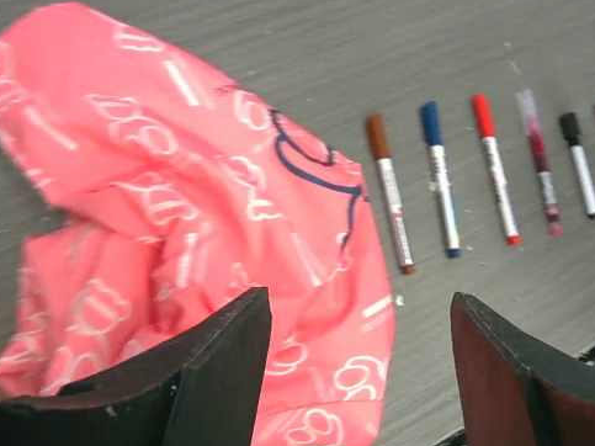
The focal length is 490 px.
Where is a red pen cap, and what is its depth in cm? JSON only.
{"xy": [484, 122], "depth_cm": 44.0}
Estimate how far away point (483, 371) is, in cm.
10.8
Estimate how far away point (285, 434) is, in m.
0.33
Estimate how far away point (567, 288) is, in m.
0.44
